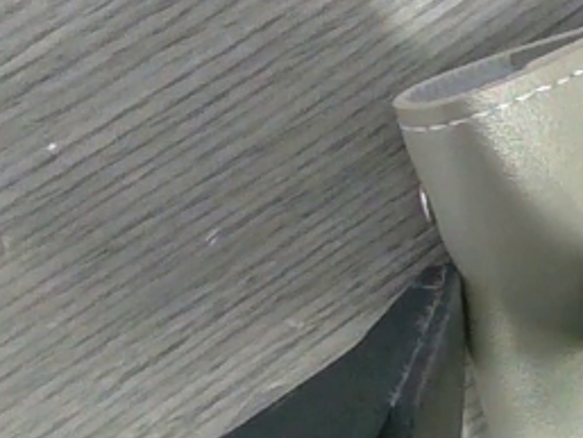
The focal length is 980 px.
> depth of the point at 425,21
Roughly is fine. Tell me briefly.
Estimated at 139 millimeters.
> distance from camera to the point at 320,82? Roughly is fine. Answer in a sentence.
It's roughly 139 millimeters from the lens.
> i need the depth for the point at 516,432
Roughly is fine. Answer in a sentence.
The depth is 153 millimeters.
> Looking at this photo, what's the depth of the point at 148,284? Roughly is fine. Tell me briefly.
Depth: 143 millimeters.
